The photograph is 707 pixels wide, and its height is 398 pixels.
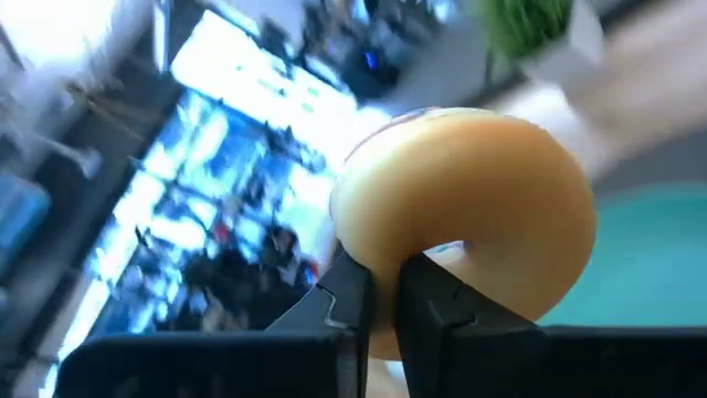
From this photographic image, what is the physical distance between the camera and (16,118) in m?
3.26

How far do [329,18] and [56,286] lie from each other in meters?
3.74

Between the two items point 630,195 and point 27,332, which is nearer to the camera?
point 630,195

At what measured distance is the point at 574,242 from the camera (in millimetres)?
96

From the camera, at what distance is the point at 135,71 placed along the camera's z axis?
3520 mm

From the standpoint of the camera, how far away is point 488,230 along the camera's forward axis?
9.4 centimetres

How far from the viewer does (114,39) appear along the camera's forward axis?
345.4 cm

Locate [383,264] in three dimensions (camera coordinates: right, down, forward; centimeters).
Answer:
(0.8, 1.7, 9.2)

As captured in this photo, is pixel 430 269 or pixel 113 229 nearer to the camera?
pixel 430 269

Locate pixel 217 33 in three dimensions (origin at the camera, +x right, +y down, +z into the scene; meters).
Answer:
(-1.378, -1.670, 3.637)

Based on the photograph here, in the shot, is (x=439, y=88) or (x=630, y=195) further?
(x=439, y=88)

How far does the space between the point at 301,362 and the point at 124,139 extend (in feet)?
13.74

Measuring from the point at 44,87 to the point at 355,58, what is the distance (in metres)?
2.95

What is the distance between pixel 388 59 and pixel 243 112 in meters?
1.62

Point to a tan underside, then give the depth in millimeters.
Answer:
(464,210), 90 millimeters

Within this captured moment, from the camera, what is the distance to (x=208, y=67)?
3.66m

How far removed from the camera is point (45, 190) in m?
3.37

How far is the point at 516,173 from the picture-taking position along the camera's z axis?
8.7cm
